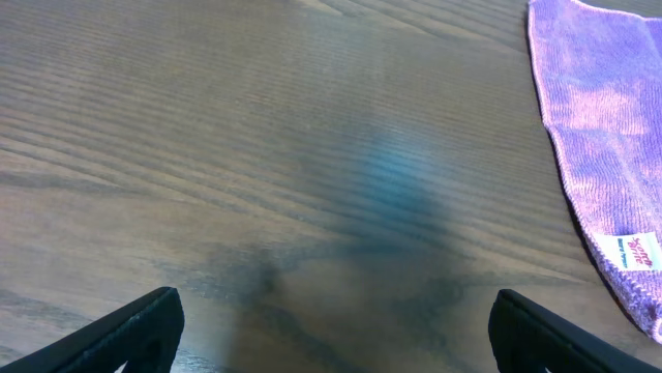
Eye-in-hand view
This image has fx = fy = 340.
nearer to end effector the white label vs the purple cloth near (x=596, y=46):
the white label
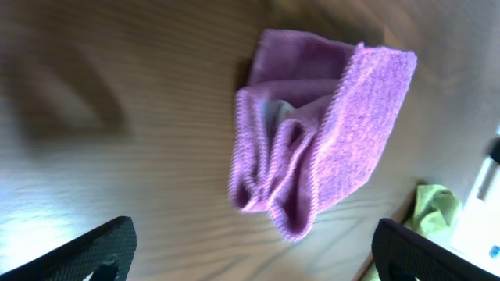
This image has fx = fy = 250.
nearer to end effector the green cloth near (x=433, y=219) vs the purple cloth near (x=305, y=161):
the purple cloth
